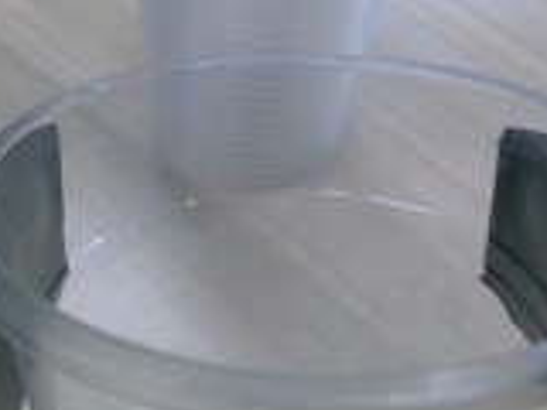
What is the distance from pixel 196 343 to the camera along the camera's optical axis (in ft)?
0.614

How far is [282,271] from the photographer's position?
203mm

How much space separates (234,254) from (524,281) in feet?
0.320

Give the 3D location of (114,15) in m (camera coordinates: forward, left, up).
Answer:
(0.285, 0.063, 0.075)

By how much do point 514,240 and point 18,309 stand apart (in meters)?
0.081

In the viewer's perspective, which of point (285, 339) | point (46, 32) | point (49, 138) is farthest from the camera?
point (46, 32)

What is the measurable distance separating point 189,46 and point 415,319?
0.094 metres

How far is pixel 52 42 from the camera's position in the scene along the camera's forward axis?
0.894ft

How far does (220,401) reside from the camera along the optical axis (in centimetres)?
6.3

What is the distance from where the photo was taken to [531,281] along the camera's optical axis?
0.388 ft

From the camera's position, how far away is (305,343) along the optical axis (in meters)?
0.192

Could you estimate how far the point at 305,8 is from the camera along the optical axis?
0.605 ft

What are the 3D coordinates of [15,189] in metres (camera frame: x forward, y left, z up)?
(0.096, 0.034, 0.002)

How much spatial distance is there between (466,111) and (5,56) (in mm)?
197

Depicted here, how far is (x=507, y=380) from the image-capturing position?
0.219 feet

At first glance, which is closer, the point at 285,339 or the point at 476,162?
the point at 476,162

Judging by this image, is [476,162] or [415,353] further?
[415,353]

